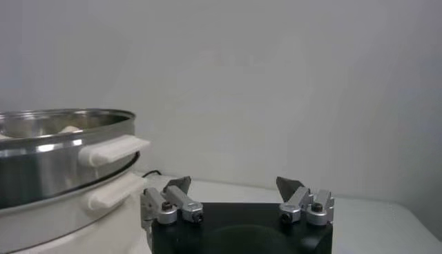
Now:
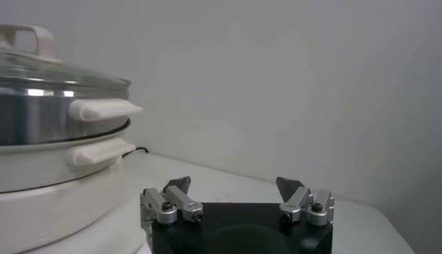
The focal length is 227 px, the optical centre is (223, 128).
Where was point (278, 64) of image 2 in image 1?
[278, 73]
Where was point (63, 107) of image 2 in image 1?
[73, 156]
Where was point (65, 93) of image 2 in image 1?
[74, 142]
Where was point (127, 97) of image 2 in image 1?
[133, 132]
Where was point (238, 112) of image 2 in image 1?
[244, 125]
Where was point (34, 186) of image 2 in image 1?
[54, 237]
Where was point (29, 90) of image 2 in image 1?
[39, 147]
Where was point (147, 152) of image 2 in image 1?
[160, 174]
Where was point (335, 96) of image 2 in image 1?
[340, 98]
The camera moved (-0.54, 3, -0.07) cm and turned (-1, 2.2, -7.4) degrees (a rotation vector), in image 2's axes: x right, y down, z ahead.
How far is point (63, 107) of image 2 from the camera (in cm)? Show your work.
In image 1: (73, 156)
Lens distortion: small
Without the rotation = (73, 156) rotated by (1, -2.2, 7.4) degrees = (58, 132)
Disparity in y = 132 − 107 = 25 px
Pixels from centre = 132 − 128 = 4 px
Depth = (focal length × move down − pixels from centre × move ahead) ÷ disparity = (227 × 3 − 4 × (-0.07)) ÷ 25 = (681 − (-0.28)) ÷ 25 = 681.28 ÷ 25 = 27.3 cm
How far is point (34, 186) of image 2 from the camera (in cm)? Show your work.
In image 1: (54, 237)
Lens distortion: small
Without the rotation = (54, 237) rotated by (1, -2.2, 7.4) degrees = (29, 212)
Disparity in y = 212 − 186 = 26 px
Pixels from centre = 212 − 128 = 84 px
Depth = (focal length × move down − pixels from centre × move ahead) ÷ disparity = (227 × 3 − 84 × (-0.07)) ÷ 26 = (681 − (-5.88)) ÷ 26 = 686.88 ÷ 26 = 26.4 cm
